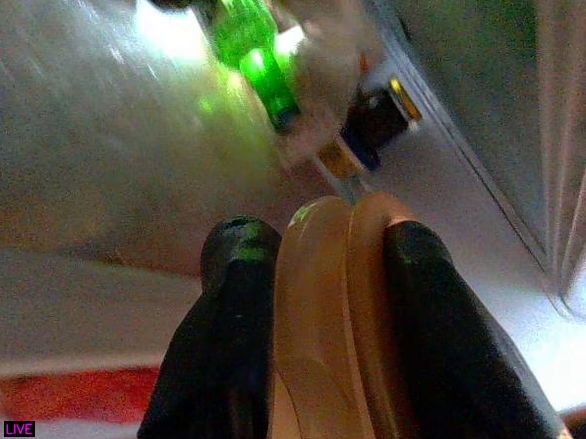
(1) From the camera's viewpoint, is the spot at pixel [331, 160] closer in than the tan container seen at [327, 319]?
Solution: no
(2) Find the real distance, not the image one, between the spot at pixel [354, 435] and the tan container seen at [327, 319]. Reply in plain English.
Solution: The distance is about 20 mm.
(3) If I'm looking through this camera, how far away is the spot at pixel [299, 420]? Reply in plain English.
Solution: Roughly 72 mm from the viewpoint.
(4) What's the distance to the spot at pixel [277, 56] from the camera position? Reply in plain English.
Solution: Maybe 378 mm.
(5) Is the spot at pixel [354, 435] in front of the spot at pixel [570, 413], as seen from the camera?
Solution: yes
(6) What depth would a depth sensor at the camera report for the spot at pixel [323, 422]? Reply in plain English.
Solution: 70 mm from the camera.
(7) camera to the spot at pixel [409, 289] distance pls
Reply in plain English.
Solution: About 68 mm from the camera.
